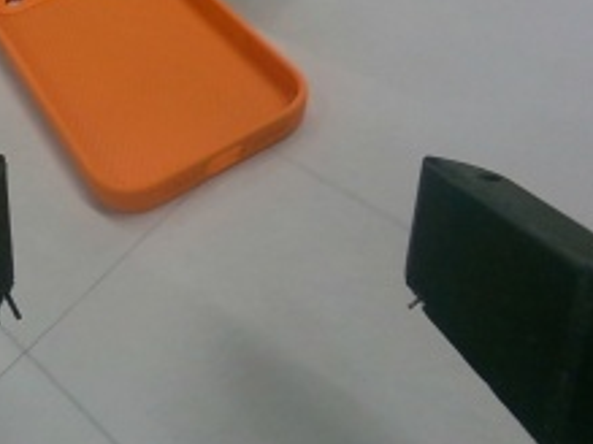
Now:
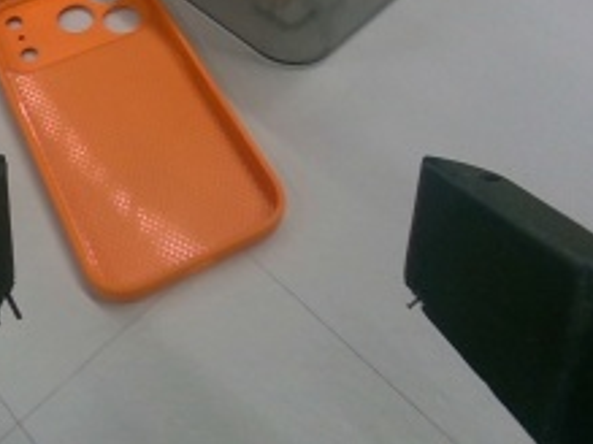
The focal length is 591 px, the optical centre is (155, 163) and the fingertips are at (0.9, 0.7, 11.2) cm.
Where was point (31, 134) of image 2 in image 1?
[22, 66]
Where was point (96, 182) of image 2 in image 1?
[96, 103]
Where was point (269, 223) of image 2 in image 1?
[291, 109]
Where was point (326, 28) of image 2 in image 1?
out of view
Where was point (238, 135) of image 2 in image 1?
[248, 42]
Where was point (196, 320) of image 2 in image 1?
[223, 219]
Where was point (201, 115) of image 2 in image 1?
[203, 30]
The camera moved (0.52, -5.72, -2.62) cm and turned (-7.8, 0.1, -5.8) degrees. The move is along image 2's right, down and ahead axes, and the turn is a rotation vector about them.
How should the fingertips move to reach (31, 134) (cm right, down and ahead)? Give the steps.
Same point in image 1: (22, 66)
Lens distortion: small
With the camera's turn undone = (22, 66) rotated by (7.8, -0.1, 5.8) degrees = (31, -33)
Disparity in y = -33 - 134 = -167 px
Pixels from centre = -33 - 163 = -196 px
Depth = (focal length * move down - pixels from centre * move ahead) / disparity = (591 * (-5.72) - (-196) * (-2.62)) / (-167) = (-3380.52 - 513.52) / (-167) = -3894.04 / (-167) = 23.3 cm
Right of the camera = (x - centre x) * depth / focal length = (31 - 155) * 23.3 / 591 = -4.9 cm
Down from the camera = (y - centre y) * depth / focal length = (134 - 163) * 23.3 / 591 = -1.1 cm
Offset = (right, down, depth) - fingertips = (-4.9, -1.1, 23.3) - (0.9, 0.7, 11.2) = (-5.8, -1.8, 12.1) cm
Between the fingers? no
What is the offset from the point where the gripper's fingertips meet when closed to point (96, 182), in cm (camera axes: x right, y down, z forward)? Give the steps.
Same point in image 1: (96, 103)
Lens distortion: small
With the camera's turn undone = (96, 103) rotated by (7.8, -0.1, 5.8) degrees = (104, 14)
Disparity in y = 14 - 182 = -168 px
Pixels from centre = 14 - 163 = -149 px
Depth = (focal length * move down - pixels from centre * move ahead) / disparity = (591 * (-5.72) - (-149) * (-2.62)) / (-168) = (-3380.52 - 390.38) / (-168) = -3770.9 / (-168) = 22.4 cm
Right of the camera = (x - centre x) * depth / focal length = (96 - 155) * 22.4 / 591 = -2.2 cm
Down from the camera = (y - centre y) * depth / focal length = (182 - 163) * 22.4 / 591 = 0.7 cm
Offset = (right, down, depth) - fingertips = (-2.2, 0.7, 22.4) - (0.9, 0.7, 11.2) = (-3.1, 0.0, 11.2) cm
Between the fingers? no
